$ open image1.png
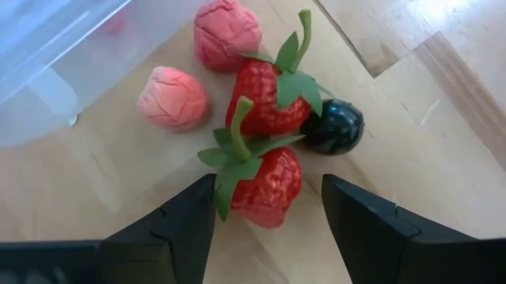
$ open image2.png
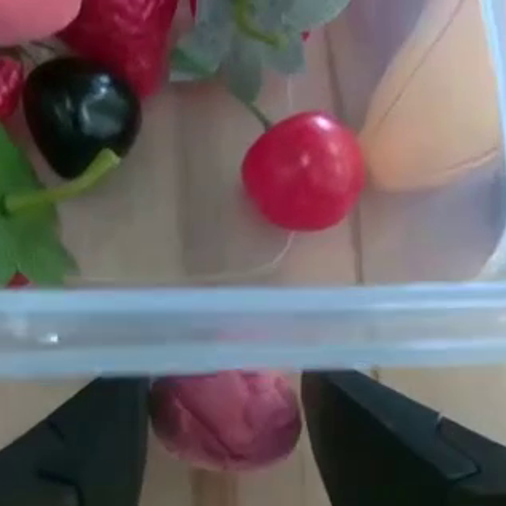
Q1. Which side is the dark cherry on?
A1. Left.

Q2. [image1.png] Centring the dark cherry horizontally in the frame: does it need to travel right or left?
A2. Left.

